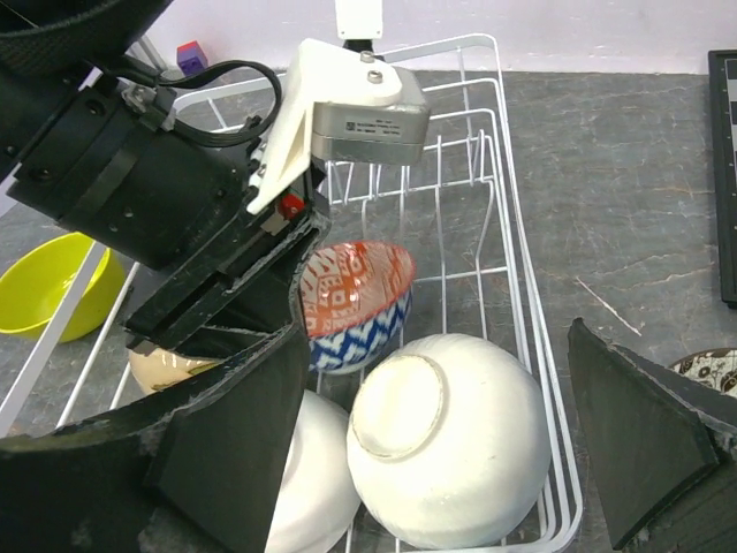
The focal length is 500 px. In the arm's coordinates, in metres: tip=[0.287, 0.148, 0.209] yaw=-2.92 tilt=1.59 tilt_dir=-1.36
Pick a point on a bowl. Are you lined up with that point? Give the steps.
Bowl: at (449, 434)
Where the gripper would land if lowered vertically: (483, 461)
Error right in the image ≈ -0.015 m
Error up in the image ≈ 0.011 m
Image right, in the arm's axes = (cos(yaw), sin(yaw)) = (cos(-2.92), sin(-2.92)) = (-0.976, -0.220)
Image up, in the arm's axes = (-sin(yaw), cos(yaw)) = (0.220, -0.976)
Move = error right · image right + error up · image up = -0.015 · (-0.976, -0.220) + 0.011 · (0.220, -0.976) = (0.017, -0.007) m
New position = tip + move = (0.287, 0.148) + (0.017, -0.007) = (0.304, 0.141) m
Distance to move = √(0.017² + (-0.007)²) = 0.018 m
Lined up (within 0.02 m)? 0.018 < 0.02, so yes
